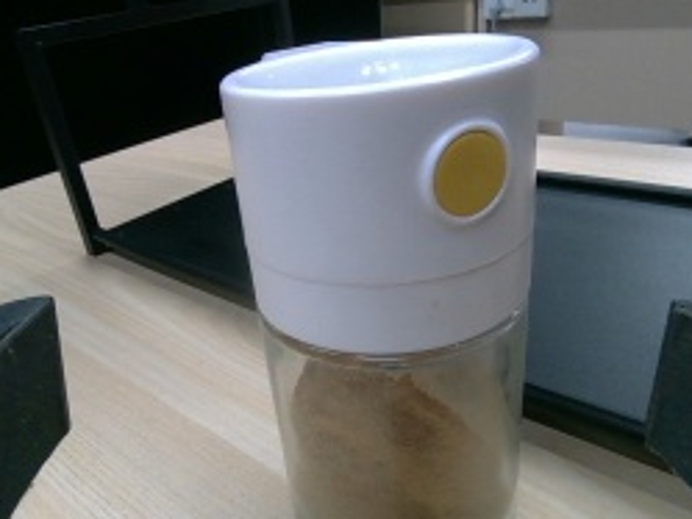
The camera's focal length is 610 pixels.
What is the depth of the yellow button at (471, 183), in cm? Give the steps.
Actual span: about 1.4 cm
Edges: (471, 131), (471, 215)
Span in the image = 215 - 131 = 84 px
Distance from the camera = focal length * actual span / span in the image = 610 * 1.4 / 84 = 10.2 cm
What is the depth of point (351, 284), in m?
0.112
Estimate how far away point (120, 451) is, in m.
0.232
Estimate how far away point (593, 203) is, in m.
0.361
